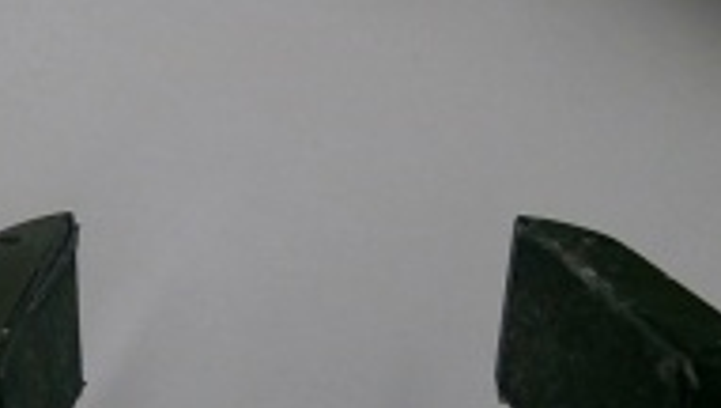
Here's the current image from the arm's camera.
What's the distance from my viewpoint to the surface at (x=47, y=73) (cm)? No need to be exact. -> 19 cm
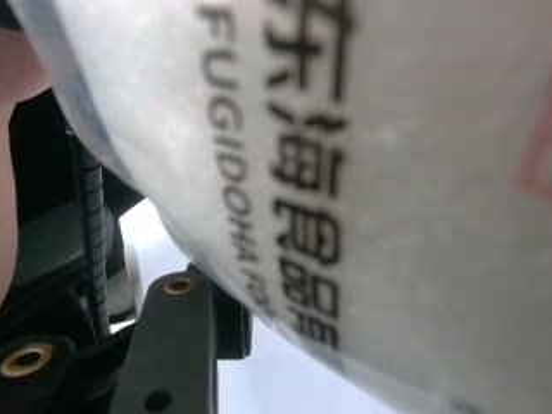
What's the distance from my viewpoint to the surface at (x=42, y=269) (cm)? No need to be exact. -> 26 cm
